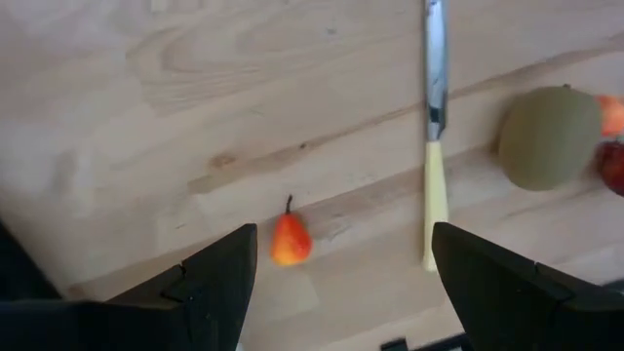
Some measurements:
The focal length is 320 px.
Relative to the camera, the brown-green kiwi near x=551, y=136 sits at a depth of 20.0 cm.
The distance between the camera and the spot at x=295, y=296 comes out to 26.7 cm.
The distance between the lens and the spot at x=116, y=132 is 20.4 cm.
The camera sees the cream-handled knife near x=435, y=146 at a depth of 22.9 cm.
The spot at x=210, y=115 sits 20.8 cm from the camera.
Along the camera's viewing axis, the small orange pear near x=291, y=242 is 22.7 cm out.
